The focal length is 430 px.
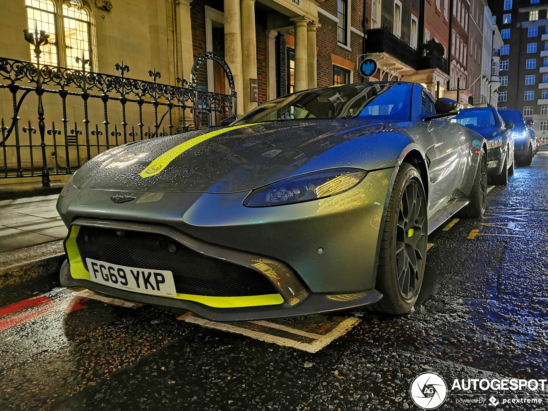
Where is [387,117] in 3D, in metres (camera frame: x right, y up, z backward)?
(0.78, 0.60, -2.90)

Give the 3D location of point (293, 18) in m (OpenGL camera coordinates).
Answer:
(0.62, 5.80, -13.20)

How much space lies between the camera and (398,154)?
7.02 ft

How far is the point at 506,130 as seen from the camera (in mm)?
8391

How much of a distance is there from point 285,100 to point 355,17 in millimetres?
16678

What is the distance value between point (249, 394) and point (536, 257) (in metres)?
2.70

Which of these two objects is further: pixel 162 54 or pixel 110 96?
pixel 162 54

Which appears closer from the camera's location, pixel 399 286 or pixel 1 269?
pixel 399 286

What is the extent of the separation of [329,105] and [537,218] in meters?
3.10

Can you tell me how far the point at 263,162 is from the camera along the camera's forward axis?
2.06 metres

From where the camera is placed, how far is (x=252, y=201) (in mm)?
1783

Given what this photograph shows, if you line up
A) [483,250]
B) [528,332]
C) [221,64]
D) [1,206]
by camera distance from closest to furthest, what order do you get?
[528,332]
[483,250]
[1,206]
[221,64]

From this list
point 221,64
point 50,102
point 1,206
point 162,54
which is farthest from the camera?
point 162,54

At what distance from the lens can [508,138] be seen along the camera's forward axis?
8492 millimetres

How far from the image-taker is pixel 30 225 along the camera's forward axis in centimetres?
410

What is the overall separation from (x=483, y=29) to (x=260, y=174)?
5924cm

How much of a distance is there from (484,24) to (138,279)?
2387 inches

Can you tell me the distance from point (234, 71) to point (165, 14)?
2.10 m

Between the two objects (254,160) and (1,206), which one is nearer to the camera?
(254,160)

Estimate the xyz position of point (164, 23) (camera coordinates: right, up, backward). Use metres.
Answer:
(-2.64, 4.40, -10.29)

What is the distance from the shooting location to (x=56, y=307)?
8.45 ft

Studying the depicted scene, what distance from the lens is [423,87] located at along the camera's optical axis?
3.62 m

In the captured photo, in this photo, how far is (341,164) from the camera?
6.28 feet
